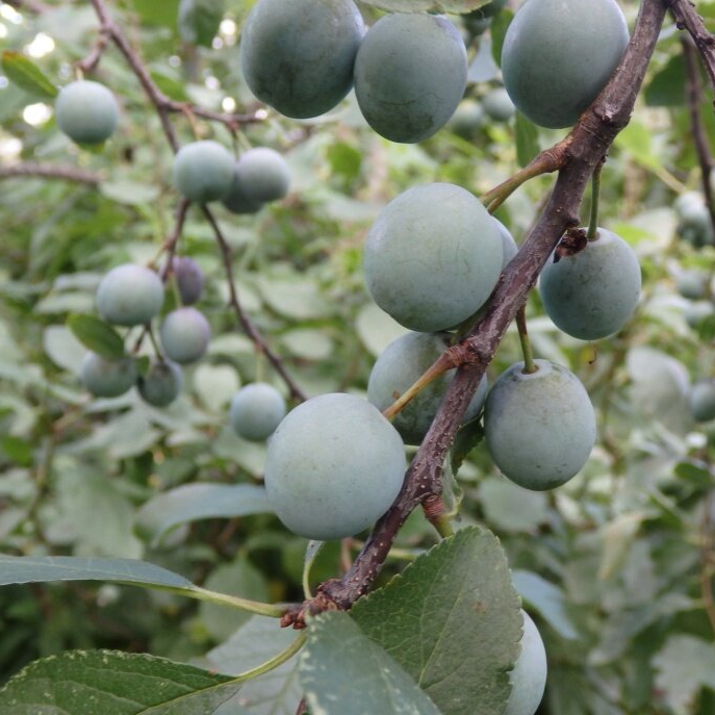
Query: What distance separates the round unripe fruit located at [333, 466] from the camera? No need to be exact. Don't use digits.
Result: sixteen centimetres
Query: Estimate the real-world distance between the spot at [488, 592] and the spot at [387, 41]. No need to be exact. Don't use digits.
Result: nine centimetres
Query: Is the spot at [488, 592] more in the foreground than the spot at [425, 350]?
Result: yes
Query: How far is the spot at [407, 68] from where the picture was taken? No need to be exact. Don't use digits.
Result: nineteen centimetres
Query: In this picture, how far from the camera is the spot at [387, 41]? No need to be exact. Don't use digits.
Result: nineteen centimetres
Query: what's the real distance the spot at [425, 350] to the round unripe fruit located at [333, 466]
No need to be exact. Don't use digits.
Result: four centimetres
